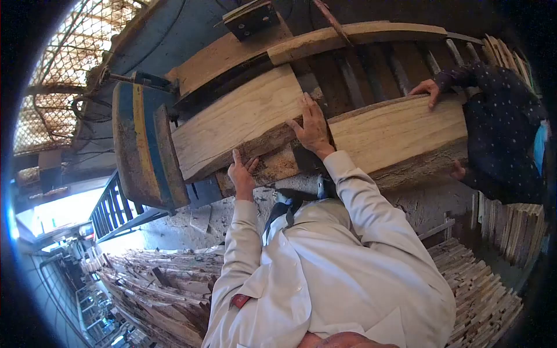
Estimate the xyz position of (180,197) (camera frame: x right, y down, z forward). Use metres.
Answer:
(-0.338, 0.048, 0.511)

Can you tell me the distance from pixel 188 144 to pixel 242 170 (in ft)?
0.894

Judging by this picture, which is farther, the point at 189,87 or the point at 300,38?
the point at 189,87

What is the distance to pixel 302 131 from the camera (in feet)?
1.591

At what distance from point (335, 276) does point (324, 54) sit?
24.88 inches

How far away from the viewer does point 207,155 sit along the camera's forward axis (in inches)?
23.00

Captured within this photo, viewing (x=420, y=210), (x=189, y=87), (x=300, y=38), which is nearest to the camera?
(x=300, y=38)

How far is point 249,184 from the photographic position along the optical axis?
1.760 feet

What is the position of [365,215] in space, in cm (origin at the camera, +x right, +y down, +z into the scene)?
(19.0, 7.5, 37.6)

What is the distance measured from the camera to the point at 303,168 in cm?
148.5

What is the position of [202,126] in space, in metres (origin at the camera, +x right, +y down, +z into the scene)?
(-0.297, -0.206, 0.581)

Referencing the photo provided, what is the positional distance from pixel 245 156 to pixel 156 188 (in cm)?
31.9

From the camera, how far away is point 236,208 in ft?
1.651

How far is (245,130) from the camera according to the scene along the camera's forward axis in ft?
1.785

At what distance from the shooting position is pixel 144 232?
7.719ft

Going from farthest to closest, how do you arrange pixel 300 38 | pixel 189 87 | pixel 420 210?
pixel 420 210
pixel 189 87
pixel 300 38

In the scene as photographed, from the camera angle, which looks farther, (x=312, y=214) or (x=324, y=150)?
(x=312, y=214)

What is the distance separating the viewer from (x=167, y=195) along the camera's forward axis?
1.623 ft

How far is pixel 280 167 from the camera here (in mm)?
590

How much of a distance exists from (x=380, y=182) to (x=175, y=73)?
0.944 metres

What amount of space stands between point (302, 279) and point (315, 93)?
0.513 m

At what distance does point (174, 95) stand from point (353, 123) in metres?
0.721
